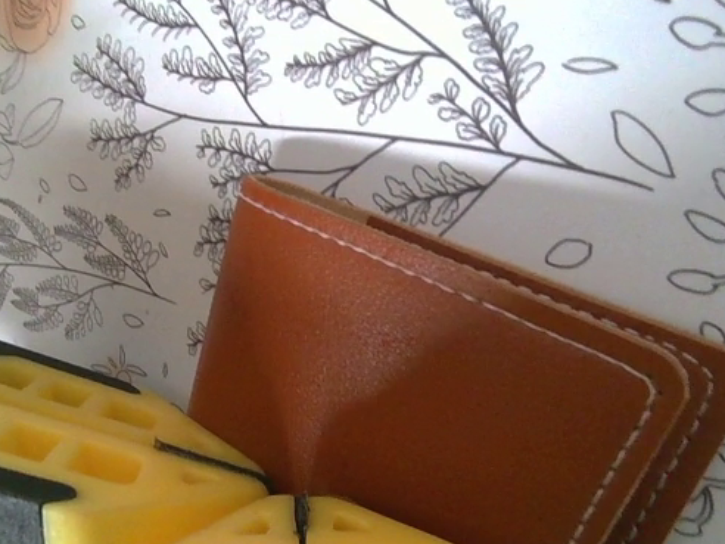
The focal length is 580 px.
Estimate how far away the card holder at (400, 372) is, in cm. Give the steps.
Physical span ~ 7.8 cm
Edges: (218, 280), (680, 510)
Apparent span = sqrt((680 - 218)**2 + (510 - 280)**2) = 516 px
Distance = focal length * physical span / apparent span = 580 * 7.8 / 516 = 8.8 cm
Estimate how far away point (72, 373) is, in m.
0.12
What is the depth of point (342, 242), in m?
0.09
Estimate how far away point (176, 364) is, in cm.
13.1
